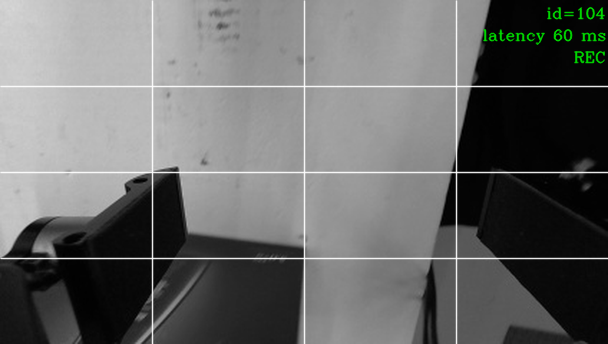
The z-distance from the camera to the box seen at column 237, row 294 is 26.5 centimeters.
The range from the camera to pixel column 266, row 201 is 33.9 centimeters.
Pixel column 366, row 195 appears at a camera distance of 33.1 centimeters.
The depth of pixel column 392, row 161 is 31.9 centimeters.
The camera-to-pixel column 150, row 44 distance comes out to 29.8 centimeters.
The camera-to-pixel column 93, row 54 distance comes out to 30.4 centimeters.
